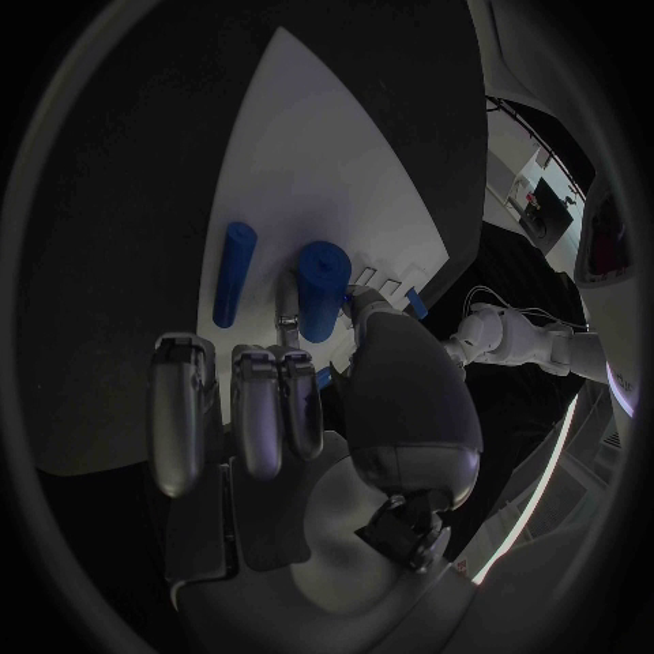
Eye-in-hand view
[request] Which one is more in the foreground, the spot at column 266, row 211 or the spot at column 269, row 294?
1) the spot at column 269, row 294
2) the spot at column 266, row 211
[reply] 2
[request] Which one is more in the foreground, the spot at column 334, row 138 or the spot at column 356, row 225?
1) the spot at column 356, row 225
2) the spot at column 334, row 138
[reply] 2
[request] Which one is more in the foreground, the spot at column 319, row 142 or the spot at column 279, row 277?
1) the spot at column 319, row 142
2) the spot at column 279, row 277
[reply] 1
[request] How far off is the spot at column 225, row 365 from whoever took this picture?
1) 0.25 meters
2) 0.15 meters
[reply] 2
